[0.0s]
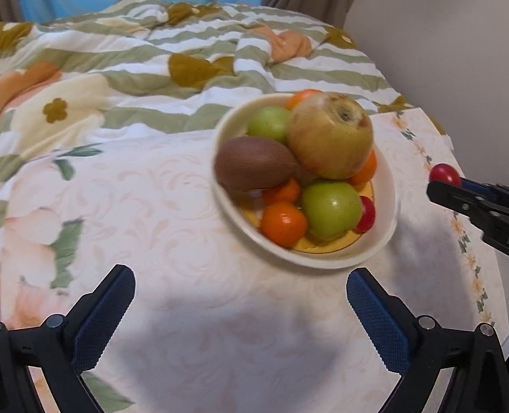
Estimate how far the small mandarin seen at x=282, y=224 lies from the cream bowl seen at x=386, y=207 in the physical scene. I get 13.0 centimeters.
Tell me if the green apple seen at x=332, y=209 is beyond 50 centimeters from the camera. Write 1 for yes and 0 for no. 0
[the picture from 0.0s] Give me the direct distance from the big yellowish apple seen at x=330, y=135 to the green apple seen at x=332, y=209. ~5.8 centimeters
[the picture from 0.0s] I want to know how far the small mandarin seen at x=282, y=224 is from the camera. Roughly 19.1 centimeters.
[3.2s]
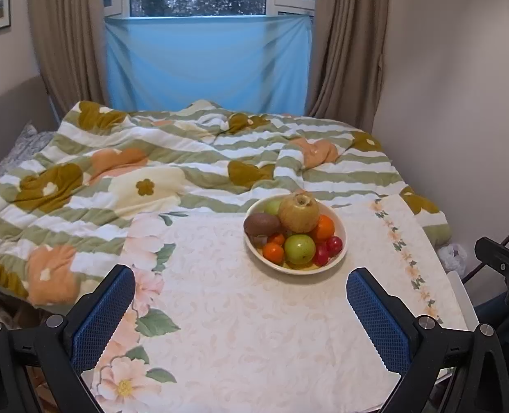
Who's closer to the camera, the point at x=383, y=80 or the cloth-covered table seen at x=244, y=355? The cloth-covered table seen at x=244, y=355 is nearer the lens.
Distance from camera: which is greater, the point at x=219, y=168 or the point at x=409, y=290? The point at x=219, y=168 is the farther one.
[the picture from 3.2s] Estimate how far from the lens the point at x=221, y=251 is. Around 45.6 centimeters.
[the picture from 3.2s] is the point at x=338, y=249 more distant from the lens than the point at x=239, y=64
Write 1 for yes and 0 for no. 0
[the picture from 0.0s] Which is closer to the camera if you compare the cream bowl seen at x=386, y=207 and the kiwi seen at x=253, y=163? Going with the kiwi.
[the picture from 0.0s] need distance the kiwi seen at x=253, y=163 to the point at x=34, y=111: Straight line: 59.2 centimeters.
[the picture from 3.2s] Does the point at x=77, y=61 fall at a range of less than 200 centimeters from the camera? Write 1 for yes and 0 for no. 1
